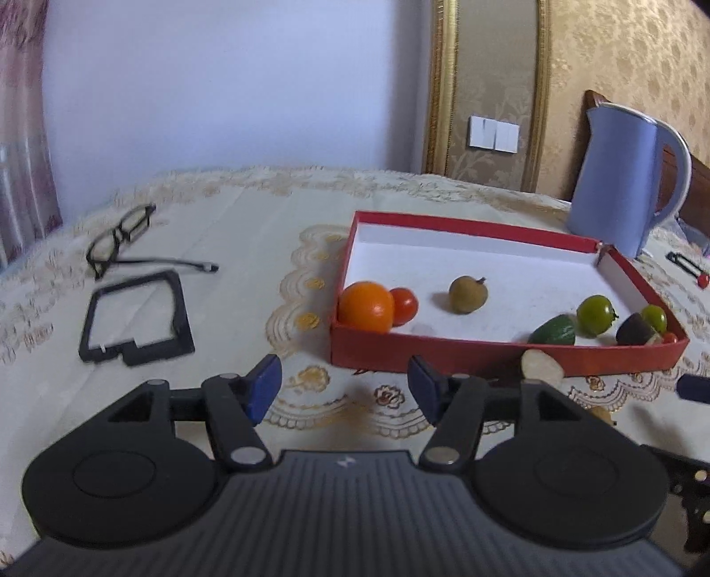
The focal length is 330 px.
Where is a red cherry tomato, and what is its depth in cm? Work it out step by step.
Pixel: (405, 301)
Opposite edges: (403, 287), (406, 322)
Apparent size = √((406 − 403)² + (322 − 287)²) = 35 px
True size ≈ 2.4 cm
Depth = focal length × true size ÷ apparent size = 330 × 2.4 ÷ 35 = 22.6 cm
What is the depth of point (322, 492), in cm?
5.0
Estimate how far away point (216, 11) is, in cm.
62.7
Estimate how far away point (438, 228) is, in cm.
33.2
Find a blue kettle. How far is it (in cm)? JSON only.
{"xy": [615, 199], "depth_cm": 35.6}
